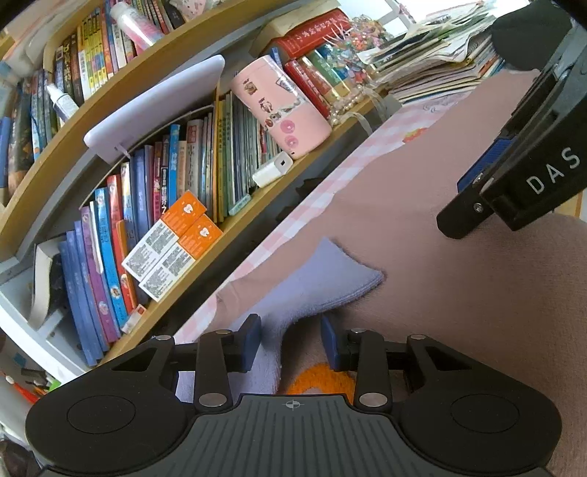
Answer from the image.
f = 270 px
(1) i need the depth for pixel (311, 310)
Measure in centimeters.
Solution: About 16.1 centimeters.
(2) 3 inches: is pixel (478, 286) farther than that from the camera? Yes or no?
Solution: Yes.
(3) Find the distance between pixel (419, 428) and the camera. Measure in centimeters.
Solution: About 4.7 centimeters.
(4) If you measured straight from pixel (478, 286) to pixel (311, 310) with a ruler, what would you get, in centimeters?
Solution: About 9.6 centimeters.
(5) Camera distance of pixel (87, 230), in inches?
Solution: About 13.9 inches.
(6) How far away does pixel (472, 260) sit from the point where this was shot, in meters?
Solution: About 0.129 meters.
